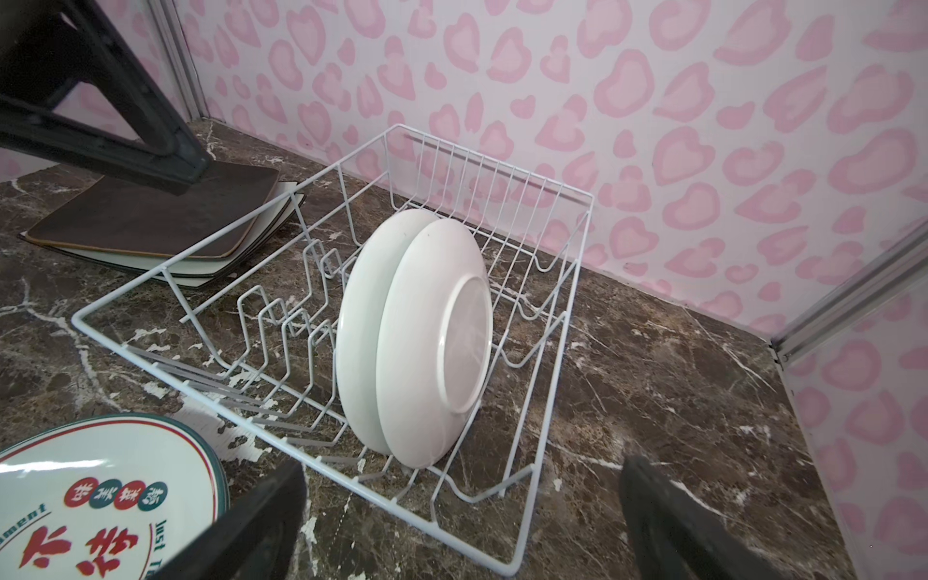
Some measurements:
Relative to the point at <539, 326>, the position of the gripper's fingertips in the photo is lower.
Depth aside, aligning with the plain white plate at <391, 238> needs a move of 1.9 in to the left and 0.5 in up.
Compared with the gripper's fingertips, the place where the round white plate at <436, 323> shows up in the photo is higher.
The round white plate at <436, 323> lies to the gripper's left.
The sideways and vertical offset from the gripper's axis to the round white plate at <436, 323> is 0.6 in to the left and 1.5 in down.
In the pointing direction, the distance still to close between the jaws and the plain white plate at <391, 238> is 6.5 in.
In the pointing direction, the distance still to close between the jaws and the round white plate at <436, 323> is 5.4 in.
